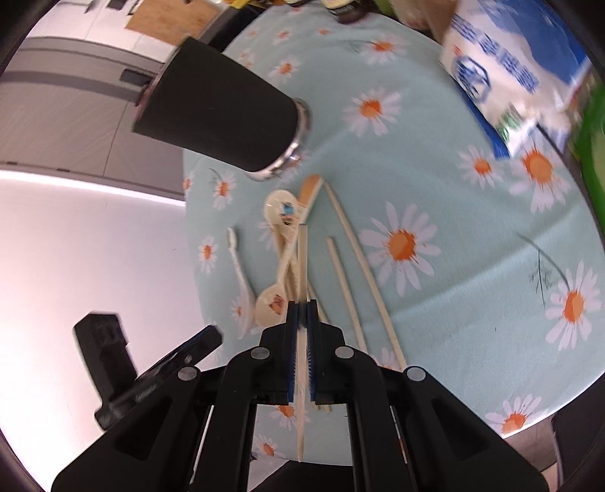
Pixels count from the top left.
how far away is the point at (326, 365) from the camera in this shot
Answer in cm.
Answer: 7.2 centimeters.
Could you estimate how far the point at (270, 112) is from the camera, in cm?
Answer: 19.7 centimeters.
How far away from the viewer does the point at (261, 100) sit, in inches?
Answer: 7.3 inches.
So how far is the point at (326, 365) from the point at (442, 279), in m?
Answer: 0.117 meters.
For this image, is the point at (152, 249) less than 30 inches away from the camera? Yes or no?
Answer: No.
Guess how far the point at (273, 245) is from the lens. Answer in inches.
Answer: 9.8 inches.
